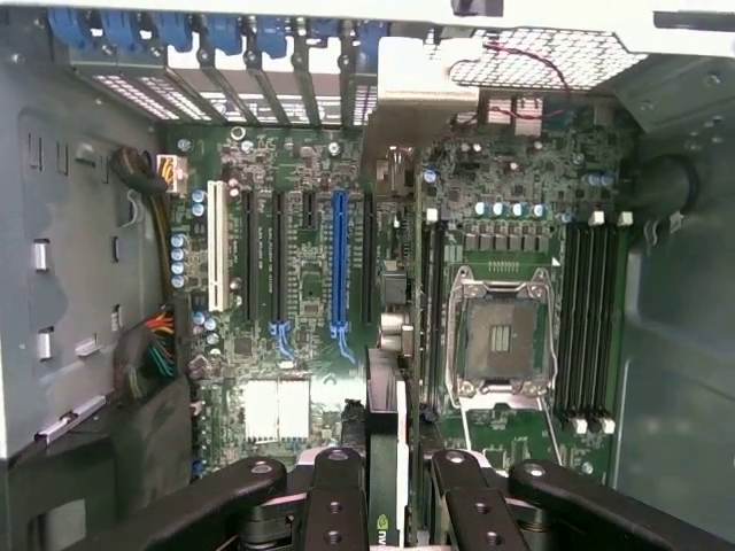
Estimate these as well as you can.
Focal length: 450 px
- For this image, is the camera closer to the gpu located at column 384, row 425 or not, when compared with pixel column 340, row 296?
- Yes.
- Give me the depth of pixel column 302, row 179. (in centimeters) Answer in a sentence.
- The distance between the lens and pixel column 302, row 179 is 31 centimeters.
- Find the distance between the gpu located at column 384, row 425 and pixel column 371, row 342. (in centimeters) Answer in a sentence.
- distance from the gpu located at column 384, row 425 to pixel column 371, row 342 is roughly 20 centimeters
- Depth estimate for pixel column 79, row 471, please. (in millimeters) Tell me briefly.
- Pixel column 79, row 471 sits 191 millimeters from the camera.
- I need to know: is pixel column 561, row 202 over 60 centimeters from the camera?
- No.
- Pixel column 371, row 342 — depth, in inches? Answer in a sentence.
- Looking through the camera, pixel column 371, row 342 is about 13 inches away.
